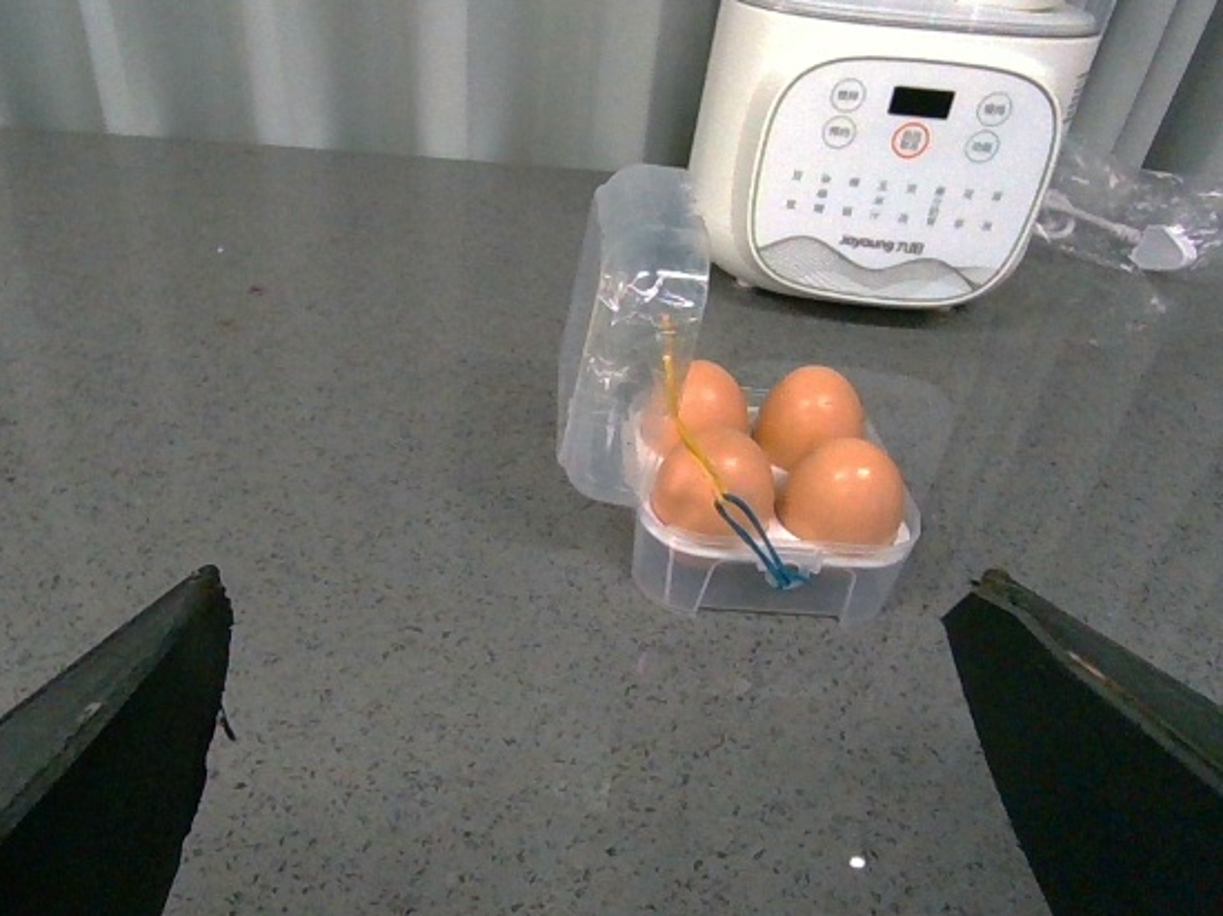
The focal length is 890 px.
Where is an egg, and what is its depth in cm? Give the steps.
Location: (846, 496)
Opposite edges: (785, 486), (904, 495)
Span in the image = √((904 - 785)² + (495 - 486)²) = 119 px
Physical span ≈ 4.0 cm
Depth = focal length · physical span / span in the image = 890 · 4.0 / 119 = 29.9 cm
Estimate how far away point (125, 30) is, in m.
0.726
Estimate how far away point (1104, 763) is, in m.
0.079
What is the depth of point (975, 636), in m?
0.097
